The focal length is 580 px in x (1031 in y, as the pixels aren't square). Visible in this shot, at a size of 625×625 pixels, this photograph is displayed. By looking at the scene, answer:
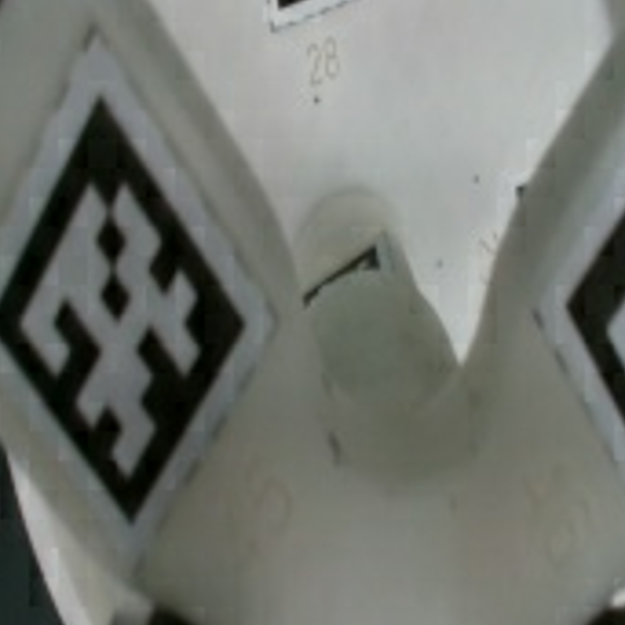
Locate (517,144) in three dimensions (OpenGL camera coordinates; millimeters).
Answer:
(59, 27, -164)

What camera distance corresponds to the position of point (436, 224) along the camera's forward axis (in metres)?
0.168

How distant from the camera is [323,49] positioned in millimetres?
162

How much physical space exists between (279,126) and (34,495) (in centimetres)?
9.2

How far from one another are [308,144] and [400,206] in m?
0.028

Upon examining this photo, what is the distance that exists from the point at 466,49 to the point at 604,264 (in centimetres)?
11.2

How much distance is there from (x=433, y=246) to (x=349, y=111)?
33 millimetres

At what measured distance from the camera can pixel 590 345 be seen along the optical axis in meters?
0.059

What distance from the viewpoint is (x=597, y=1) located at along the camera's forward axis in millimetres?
154

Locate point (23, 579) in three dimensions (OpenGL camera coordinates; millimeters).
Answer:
(-93, -48, -193)

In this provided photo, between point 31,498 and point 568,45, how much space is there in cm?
16.9

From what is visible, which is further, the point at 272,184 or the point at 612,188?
the point at 272,184

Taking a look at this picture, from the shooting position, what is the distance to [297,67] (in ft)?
0.534

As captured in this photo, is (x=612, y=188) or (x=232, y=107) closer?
(x=612, y=188)

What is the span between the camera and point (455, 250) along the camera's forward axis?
169 millimetres

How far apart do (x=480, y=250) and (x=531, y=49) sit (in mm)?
34

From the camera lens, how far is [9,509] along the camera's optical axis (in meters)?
0.189

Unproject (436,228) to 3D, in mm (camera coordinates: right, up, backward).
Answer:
(37, 14, -168)

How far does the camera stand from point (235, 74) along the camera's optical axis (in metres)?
0.163

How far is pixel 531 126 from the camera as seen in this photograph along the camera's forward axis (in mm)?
162

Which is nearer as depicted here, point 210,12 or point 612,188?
point 612,188
